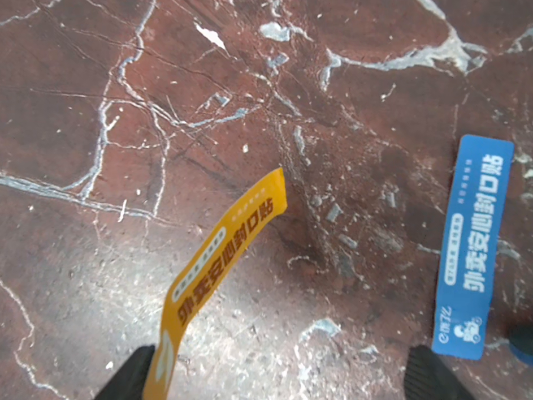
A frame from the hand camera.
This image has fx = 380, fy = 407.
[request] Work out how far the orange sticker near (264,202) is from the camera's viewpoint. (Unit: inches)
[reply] 6.2 in
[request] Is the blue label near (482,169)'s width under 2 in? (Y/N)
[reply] Y
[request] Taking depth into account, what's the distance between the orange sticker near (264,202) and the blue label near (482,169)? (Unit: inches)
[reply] 3.5 in
